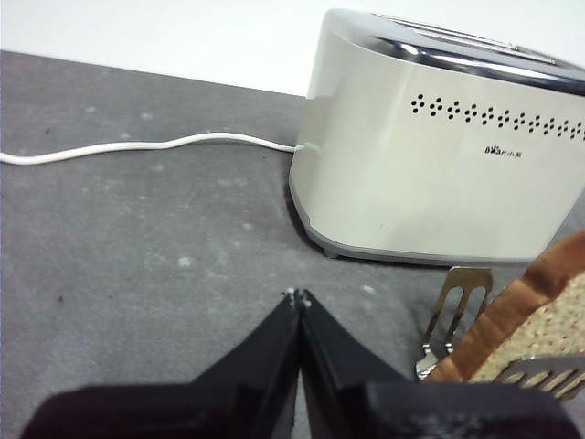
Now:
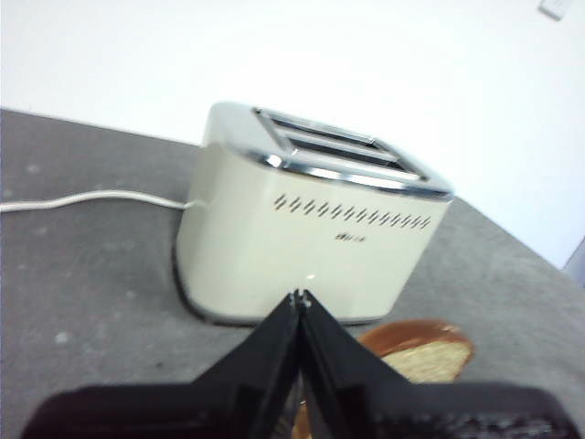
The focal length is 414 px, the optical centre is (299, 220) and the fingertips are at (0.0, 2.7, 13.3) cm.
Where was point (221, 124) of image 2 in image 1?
[341, 21]
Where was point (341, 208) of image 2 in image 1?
[492, 111]
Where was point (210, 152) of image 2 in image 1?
[328, 58]
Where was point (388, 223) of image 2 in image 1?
[550, 133]
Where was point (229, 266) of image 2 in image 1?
[355, 189]
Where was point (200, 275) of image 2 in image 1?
[320, 203]
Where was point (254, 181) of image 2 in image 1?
[385, 77]
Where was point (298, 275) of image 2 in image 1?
[434, 202]
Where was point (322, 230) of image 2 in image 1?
[468, 142]
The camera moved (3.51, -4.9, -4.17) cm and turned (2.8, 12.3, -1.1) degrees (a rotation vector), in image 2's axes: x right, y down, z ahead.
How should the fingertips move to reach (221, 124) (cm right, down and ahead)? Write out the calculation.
Same point in image 1: (341, 21)
Lens distortion: small
With the camera's turn undone = (341, 21) rotated by (-2.8, -12.3, 1.1) degrees = (255, 45)
Parallax in y = 45 − 124 = -79 px
Pixels from centre = 45 − 220 = -175 px
Depth = (focal length × move down − pixels from centre × move ahead) / parallax = (414 × (-4.9) − (-175) × (-4.17)) / (-79) = (-2028.6 − 729.75) / (-79) = -2758.35 / (-79) = 34.9 cm
Right of the camera = (x − centre x) × depth / focal length = (221 − 299) × 34.9 / 414 = -6.6 cm
Down from the camera = (y − centre y) × depth / focal length = (124 − 220) × 34.9 / 414 = -8.1 cm
From the fingertips = (right, down, depth) − fingertips = (-6.6, -8.1, 34.9) − (0.0, 2.7, 13.3) = (-6.6, -10.8, 21.6) cm
Between the fingers? no
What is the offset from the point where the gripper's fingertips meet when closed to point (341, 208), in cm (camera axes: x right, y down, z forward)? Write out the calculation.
Same point in image 1: (492, 111)
Lens distortion: small
With the camera's turn undone = (492, 111) rotated by (-2.8, -12.3, 1.1) degrees = (392, 142)
Parallax in y = 142 − 208 = -66 px
Pixels from centre = 142 − 220 = -78 px
Depth = (focal length × move down − pixels from centre × move ahead) / parallax = (414 × (-4.9) − (-78) × (-4.17)) / (-66) = (-2028.6 − 325.26) / (-66) = -2353.86 / (-66) = 35.7 cm
Right of the camera = (x − centre x) × depth / focal length = (341 − 299) × 35.7 / 414 = 3.6 cm
Down from the camera = (y − centre y) × depth / focal length = (208 − 220) × 35.7 / 414 = -1.0 cm
From the fingertips = (right, down, depth) − fingertips = (3.6, -1.0, 35.7) − (0.0, 2.7, 13.3) = (3.6, -3.7, 22.4) cm
Between the fingers? no
